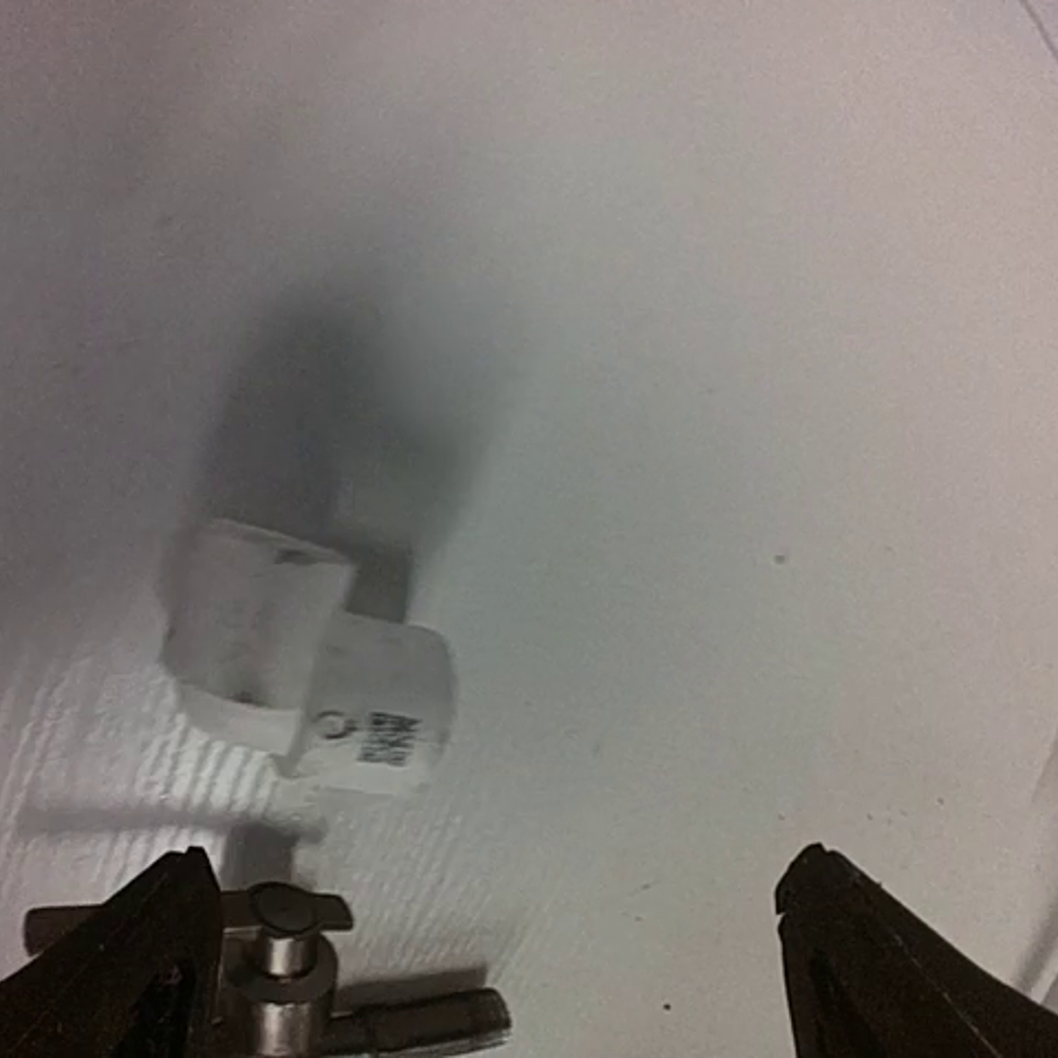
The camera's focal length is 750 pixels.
- Find the true width of the white plastic fitting at (344, 695).
A: 2 cm B: 6 cm C: 1 cm D: 3 cm
- B
- From the camera, how far is the white plastic fitting at (344, 695)?
A: 5 cm B: 9 cm C: 21 cm D: 14 cm
- D
